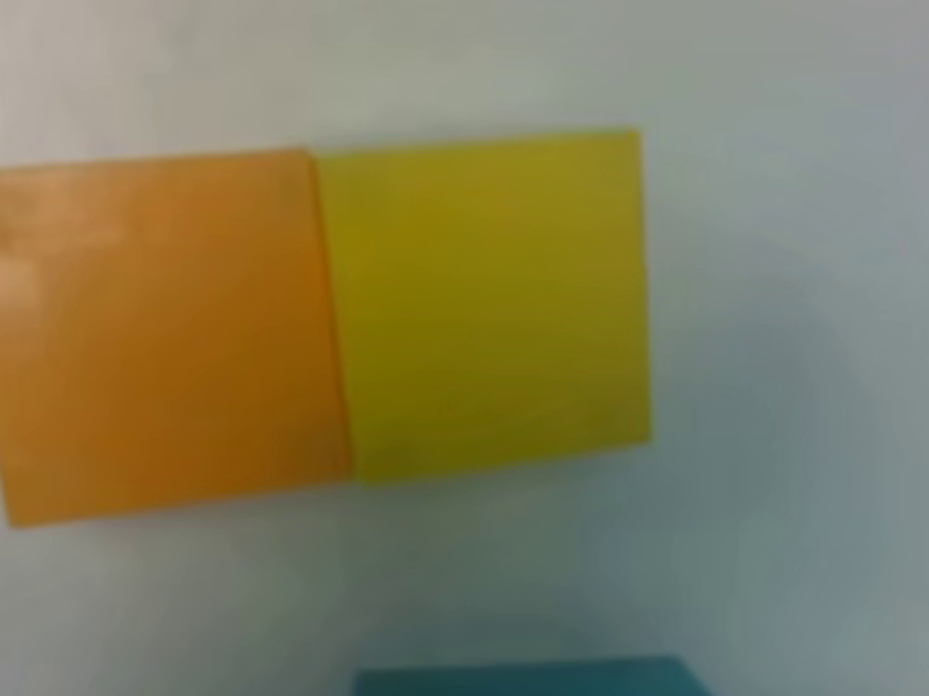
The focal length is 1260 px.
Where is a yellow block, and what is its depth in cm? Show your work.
Pixel: (483, 260)
Edge pixels: (478, 145), (509, 461)
Size in the image = √((509 - 478)² + (461 - 145)²) = 318 px
True size ≈ 3.9 cm
Depth = focal length × true size / size in the image = 1260 × 3.9 / 318 = 15.5 cm
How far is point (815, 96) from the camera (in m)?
0.20
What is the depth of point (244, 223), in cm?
14.8
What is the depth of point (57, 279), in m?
0.15
